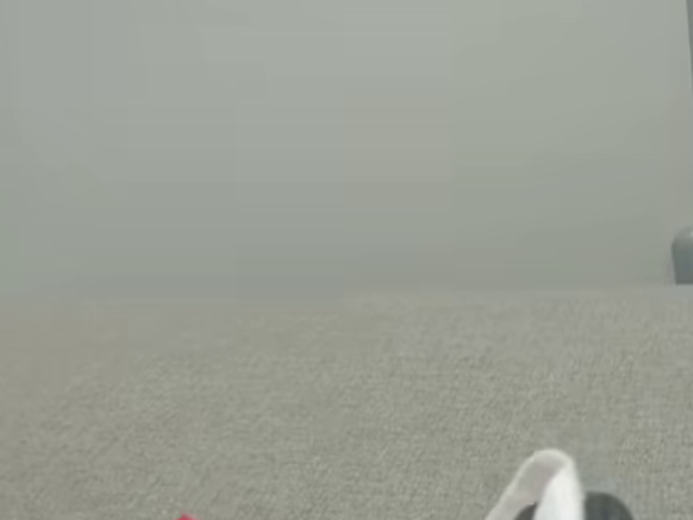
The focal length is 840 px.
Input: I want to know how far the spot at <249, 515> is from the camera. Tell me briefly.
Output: The camera is separated from the spot at <249, 515> by 0.299 meters.
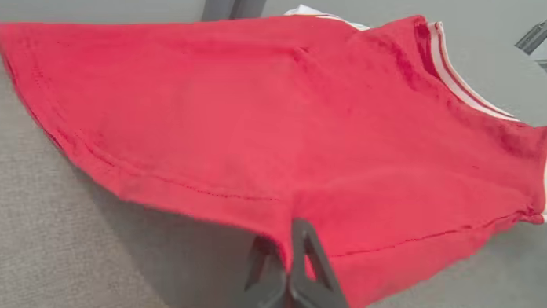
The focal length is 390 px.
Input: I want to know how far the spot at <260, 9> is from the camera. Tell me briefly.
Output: The camera is separated from the spot at <260, 9> by 0.705 meters.
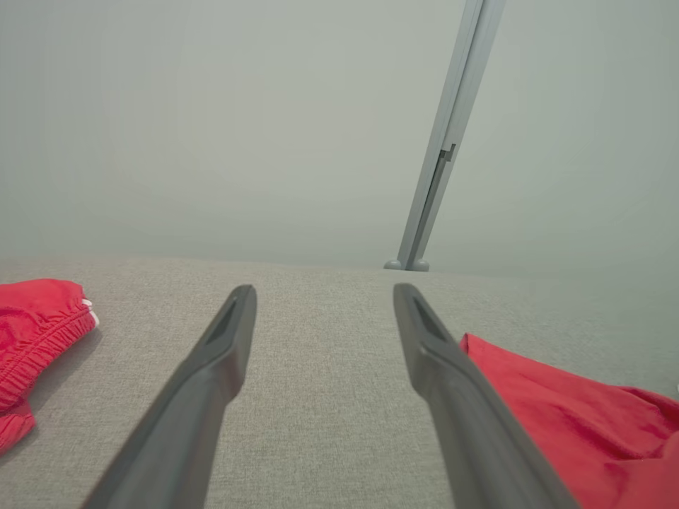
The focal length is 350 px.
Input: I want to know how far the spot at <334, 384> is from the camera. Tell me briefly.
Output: The camera is separated from the spot at <334, 384> by 0.263 meters.
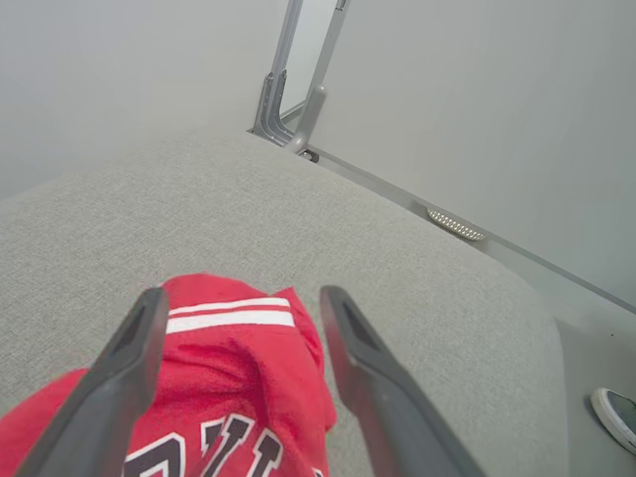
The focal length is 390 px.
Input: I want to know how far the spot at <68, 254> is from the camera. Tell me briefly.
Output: The camera is separated from the spot at <68, 254> by 0.259 meters.
